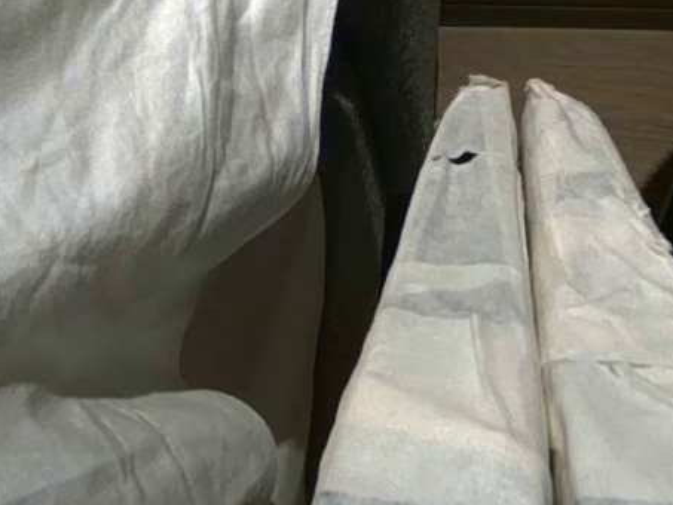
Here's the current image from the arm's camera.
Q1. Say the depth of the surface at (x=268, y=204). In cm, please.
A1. Roughly 25 cm

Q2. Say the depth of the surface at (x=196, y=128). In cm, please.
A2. Roughly 22 cm

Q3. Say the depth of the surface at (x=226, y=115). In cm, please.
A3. Roughly 24 cm

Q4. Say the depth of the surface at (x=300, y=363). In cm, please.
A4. Roughly 44 cm

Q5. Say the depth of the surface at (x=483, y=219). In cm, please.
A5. Roughly 10 cm

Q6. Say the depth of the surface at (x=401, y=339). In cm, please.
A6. Roughly 9 cm

